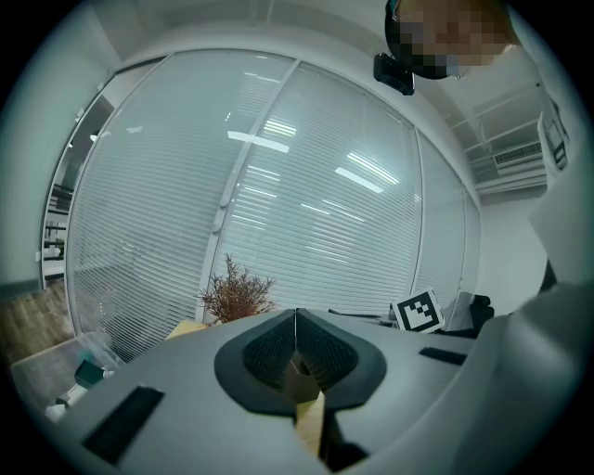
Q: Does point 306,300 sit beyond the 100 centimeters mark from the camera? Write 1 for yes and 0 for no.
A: 0
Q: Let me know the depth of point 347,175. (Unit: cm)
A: around 63.3 centimeters
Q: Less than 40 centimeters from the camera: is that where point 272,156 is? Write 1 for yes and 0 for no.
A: 0
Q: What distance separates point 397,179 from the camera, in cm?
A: around 72.6 centimeters
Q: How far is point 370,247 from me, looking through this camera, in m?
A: around 0.647 meters
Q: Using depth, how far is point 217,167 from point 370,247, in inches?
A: around 30.4 inches
